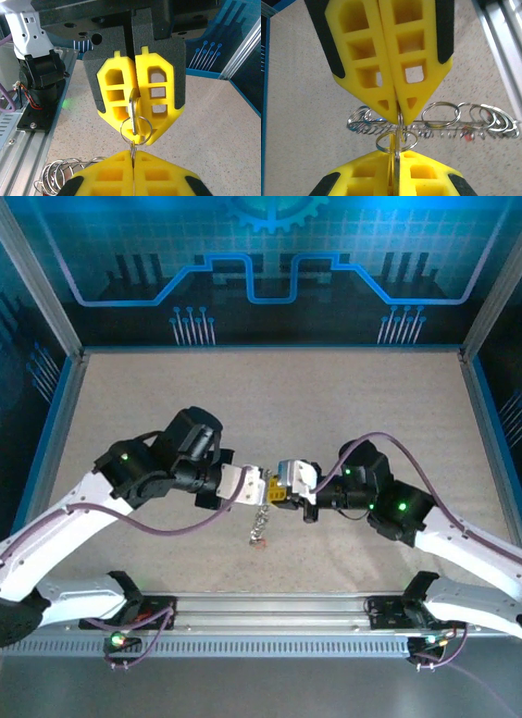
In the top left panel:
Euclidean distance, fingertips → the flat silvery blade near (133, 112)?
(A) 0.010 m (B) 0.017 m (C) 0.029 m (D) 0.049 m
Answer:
(C) 0.029 m
